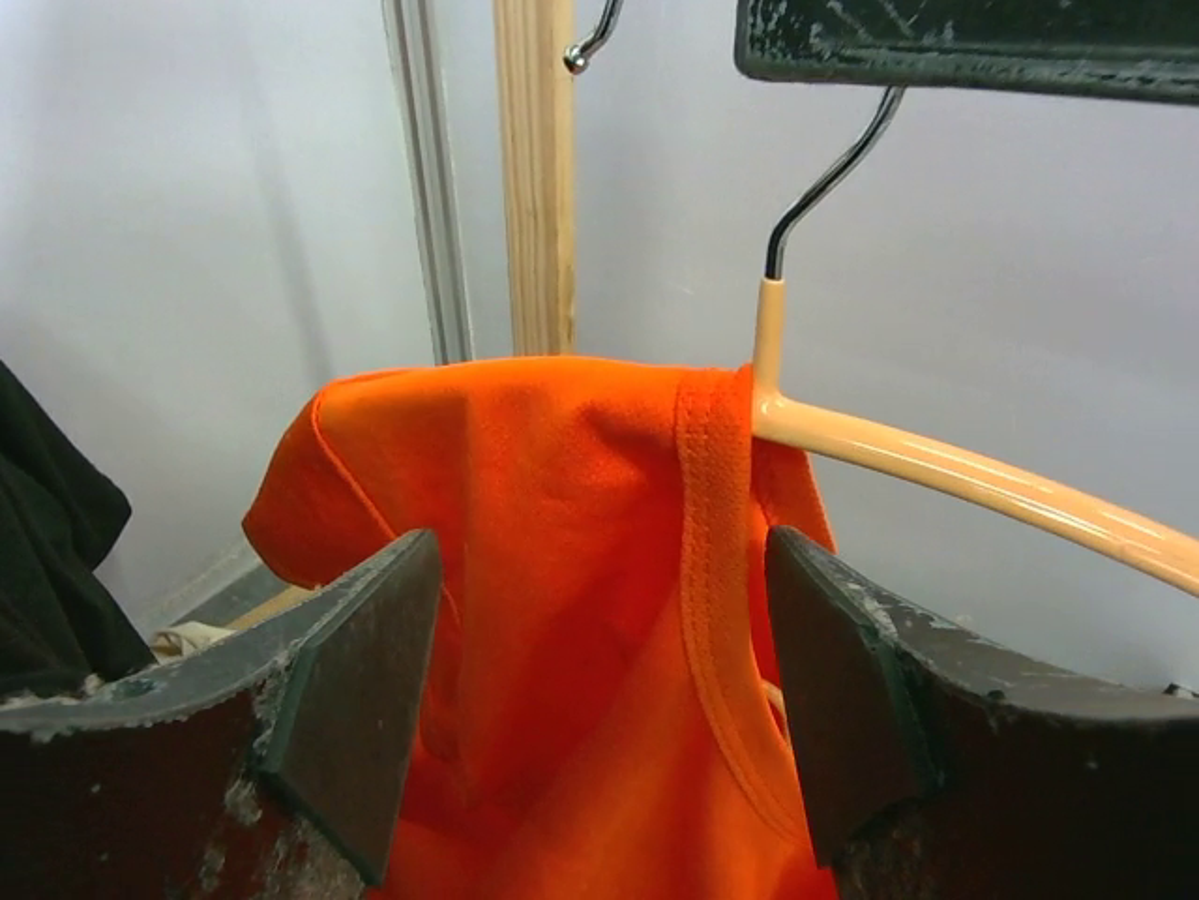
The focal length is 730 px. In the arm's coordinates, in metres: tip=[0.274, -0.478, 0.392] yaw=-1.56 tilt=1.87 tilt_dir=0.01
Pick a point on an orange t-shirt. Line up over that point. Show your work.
Orange t-shirt: pixel (602, 758)
Where the gripper would land: (602, 756)
Offset right in the image: about 0.000 m
Offset up in the image: about 0.001 m
Image right, in the arm's axes = (cos(yaw), sin(yaw)) = (cos(-1.56), sin(-1.56)) = (0.011, -1.000)
Image up, in the arm's axes = (-sin(yaw), cos(yaw)) = (1.000, 0.011)
Move = offset right * image right + offset up * image up = 0.000 * (0.011, -1.000) + 0.001 * (1.000, 0.011) = (0.001, 0.000) m
Goal = tip + move = (0.274, -0.478) + (0.001, 0.000) = (0.275, -0.478) m
Distance to move = sqrt(0.001^2 + 0.000^2) = 0.001 m
Lined up before moving (within 0.02 m)? 0.001 < 0.02, so yes
